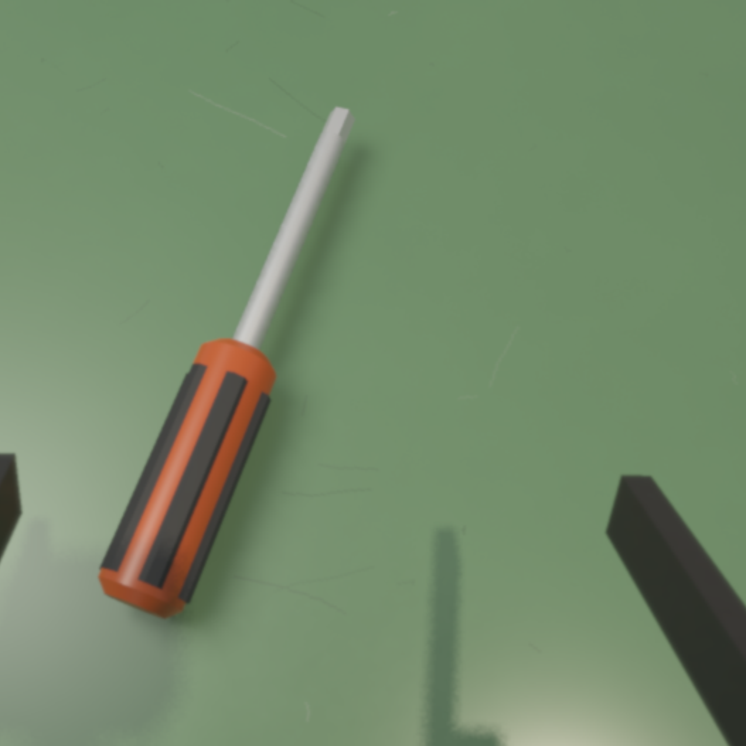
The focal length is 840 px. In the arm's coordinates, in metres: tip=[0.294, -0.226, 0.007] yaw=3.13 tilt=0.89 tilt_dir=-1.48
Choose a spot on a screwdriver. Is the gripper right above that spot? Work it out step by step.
Screwdriver: at (211, 426)
Going straight down, the gripper lands at: (332, 590)
Gap right in the image ≈ -0.028 m
Gap up in the image ≈ 0.035 m
Image right, in the arm's axes = (cos(yaw), sin(yaw)) = (cos(3.13), sin(3.13)) = (-1.000, 0.012)
Image up, in the arm's axes = (-sin(yaw), cos(yaw)) = (-0.012, -1.000)
Move = gap right * image right + gap up * image up = -0.028 * (-1.000, 0.012) + 0.035 * (-0.012, -1.000) = (0.028, -0.035) m
Target = tip + move = (0.294, -0.226) + (0.028, -0.035) = (0.322, -0.261) m
Length of the move = sqrt(0.028^2 + (-0.035)^2) = 0.045 m
Lined up (within 0.02 m)? 0.045 >= 0.02, so no
